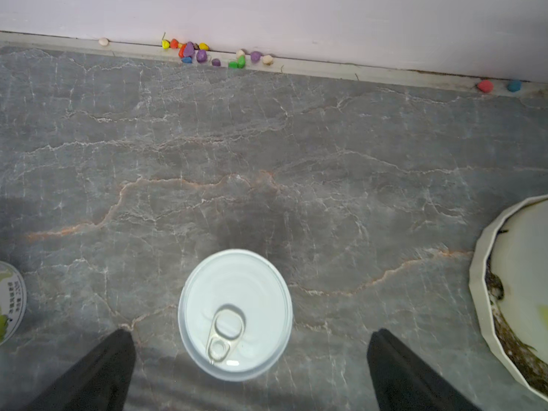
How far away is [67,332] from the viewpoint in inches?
8.08

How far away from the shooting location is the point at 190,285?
16.2cm

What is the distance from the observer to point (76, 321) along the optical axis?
0.680 ft

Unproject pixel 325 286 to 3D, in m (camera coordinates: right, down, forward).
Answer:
(0.044, 0.066, 0.226)

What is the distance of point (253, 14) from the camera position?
0.219 m

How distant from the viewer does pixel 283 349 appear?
0.158 m

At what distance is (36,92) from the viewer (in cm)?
24.3

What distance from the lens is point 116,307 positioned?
0.693 ft

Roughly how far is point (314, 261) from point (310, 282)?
0.060 ft

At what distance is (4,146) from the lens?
23.0 cm

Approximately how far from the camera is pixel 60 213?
0.222 meters

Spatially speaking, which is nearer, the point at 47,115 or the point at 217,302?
the point at 217,302

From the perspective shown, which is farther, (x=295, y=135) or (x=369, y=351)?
(x=295, y=135)

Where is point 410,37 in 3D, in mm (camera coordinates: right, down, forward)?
(116, -135, 228)

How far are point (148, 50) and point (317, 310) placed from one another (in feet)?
0.981

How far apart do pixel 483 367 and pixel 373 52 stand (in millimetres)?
268

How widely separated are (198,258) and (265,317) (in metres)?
0.092

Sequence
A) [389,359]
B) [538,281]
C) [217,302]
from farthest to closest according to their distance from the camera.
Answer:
1. [538,281]
2. [217,302]
3. [389,359]

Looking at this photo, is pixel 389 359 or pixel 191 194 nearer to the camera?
pixel 389 359

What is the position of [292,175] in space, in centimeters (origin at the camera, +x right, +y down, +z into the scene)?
(1.6, -2.6, 24.2)

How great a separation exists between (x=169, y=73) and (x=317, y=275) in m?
0.240

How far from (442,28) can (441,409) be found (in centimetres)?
25.7

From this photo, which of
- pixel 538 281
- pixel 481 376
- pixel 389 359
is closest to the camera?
pixel 389 359
